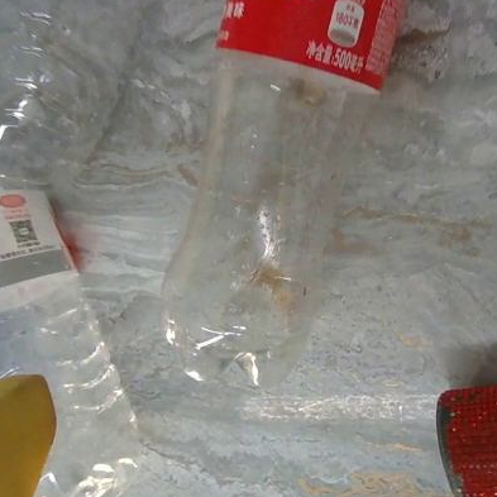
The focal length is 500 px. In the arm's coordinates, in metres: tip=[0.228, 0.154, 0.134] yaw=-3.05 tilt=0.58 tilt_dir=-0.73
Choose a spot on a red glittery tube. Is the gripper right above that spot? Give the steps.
Red glittery tube: at (493, 444)
Going straight down, the gripper lands at: (415, 286)
Offset right in the picture ≈ 0.031 m
Offset up in the picture ≈ -0.045 m
Picture right, in the arm's axes = (cos(yaw), sin(yaw)) = (cos(-3.05), sin(-3.05)) = (-0.996, -0.091)
Picture up, in the arm's axes = (-sin(yaw), cos(yaw)) = (0.091, -0.996)
Move = offset right × picture right + offset up × picture up = 0.031 × (-0.996, -0.091) + (-0.045) × (0.091, -0.996) = (-0.035, 0.042) m
New position = tip + move = (0.228, 0.154) + (-0.035, 0.042) = (0.193, 0.196) m
Distance to move = √((-0.035)² + 0.042²) = 0.055 m
Lined up (within 0.02 m)? 0.055 ≥ 0.02, so no
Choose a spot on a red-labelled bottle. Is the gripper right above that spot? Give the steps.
Red-labelled bottle: at (277, 159)
Going straight down, the gripper lands at: (415, 286)
Offset right in the picture ≈ -0.059 m
Offset up in the picture ≈ 0.055 m
Picture right, in the arm's axes = (cos(yaw), sin(yaw)) = (cos(-3.05), sin(-3.05)) = (-0.996, -0.091)
Picture up, in the arm's axes = (-sin(yaw), cos(yaw)) = (0.091, -0.996)
Move = offset right × picture right + offset up × picture up = -0.059 × (-0.996, -0.091) + 0.055 × (0.091, -0.996) = (0.064, -0.049) m
New position = tip + move = (0.228, 0.154) + (0.064, -0.049) = (0.292, 0.105) m
Distance to move = √(0.064² + (-0.049)²) = 0.081 m
Lined up (within 0.02 m)? 0.081 ≥ 0.02, so no
